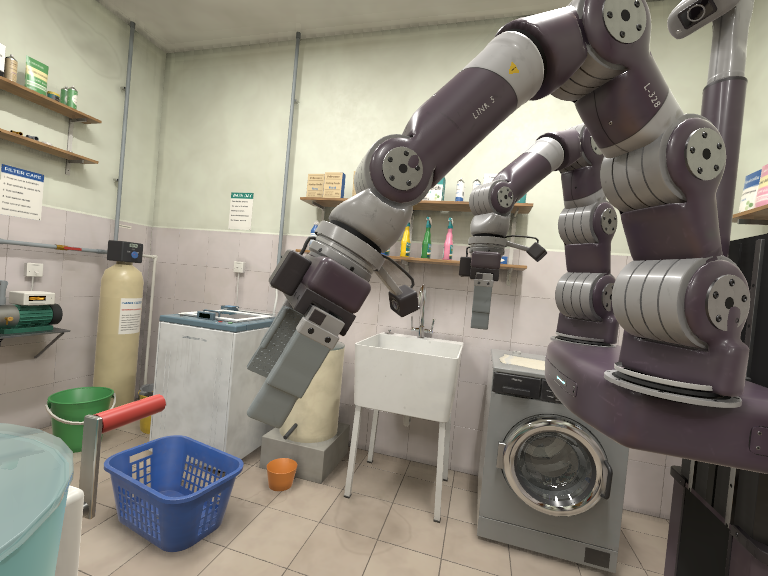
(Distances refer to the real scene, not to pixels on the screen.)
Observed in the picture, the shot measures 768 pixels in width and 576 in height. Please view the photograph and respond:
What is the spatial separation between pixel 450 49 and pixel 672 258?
2.538m

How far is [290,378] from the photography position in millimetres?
265

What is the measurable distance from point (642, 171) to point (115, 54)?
360.9 centimetres

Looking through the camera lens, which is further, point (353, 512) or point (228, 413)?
point (228, 413)

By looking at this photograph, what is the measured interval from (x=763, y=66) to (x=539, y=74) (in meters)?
2.435

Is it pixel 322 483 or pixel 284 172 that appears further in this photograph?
pixel 284 172

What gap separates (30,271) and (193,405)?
138.1 cm

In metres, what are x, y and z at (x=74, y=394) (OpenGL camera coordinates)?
(-2.038, -0.701, -2.319)

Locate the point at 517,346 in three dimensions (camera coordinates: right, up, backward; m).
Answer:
(0.852, -0.374, -2.249)

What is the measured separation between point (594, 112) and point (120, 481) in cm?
211.1

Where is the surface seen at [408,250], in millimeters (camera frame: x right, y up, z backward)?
(160, 245, -2300)

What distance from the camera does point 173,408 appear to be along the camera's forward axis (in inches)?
83.91

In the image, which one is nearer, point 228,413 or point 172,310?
point 228,413

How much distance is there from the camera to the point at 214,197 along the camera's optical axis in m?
2.895

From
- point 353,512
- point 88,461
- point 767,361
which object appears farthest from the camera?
point 353,512

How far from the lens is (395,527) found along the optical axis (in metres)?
1.751

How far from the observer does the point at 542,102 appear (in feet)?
7.322

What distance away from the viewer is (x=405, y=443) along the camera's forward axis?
96.02 inches

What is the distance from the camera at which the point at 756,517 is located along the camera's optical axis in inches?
19.01

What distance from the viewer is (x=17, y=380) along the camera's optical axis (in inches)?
88.59

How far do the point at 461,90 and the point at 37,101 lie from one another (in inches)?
119.81

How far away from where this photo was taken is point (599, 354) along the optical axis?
626mm

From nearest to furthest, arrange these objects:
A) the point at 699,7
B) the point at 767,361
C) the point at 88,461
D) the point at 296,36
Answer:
the point at 88,461
the point at 767,361
the point at 699,7
the point at 296,36
